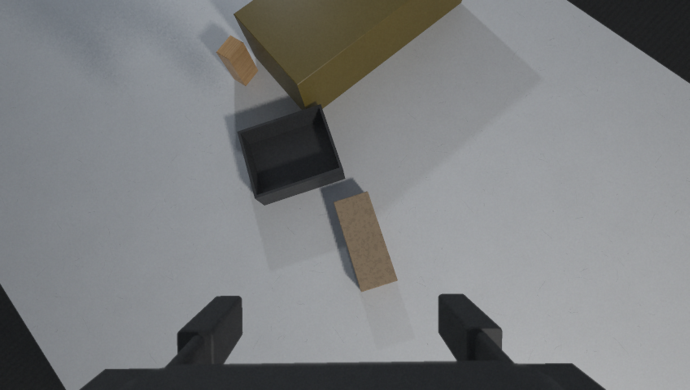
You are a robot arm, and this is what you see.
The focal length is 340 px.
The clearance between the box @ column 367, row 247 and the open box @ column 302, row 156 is 2.9 centimeters.
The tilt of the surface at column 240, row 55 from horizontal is 90 deg.
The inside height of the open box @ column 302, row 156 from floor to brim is 3.3 centimeters.
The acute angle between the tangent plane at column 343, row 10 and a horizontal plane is 0 deg.
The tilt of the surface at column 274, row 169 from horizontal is 0 deg.
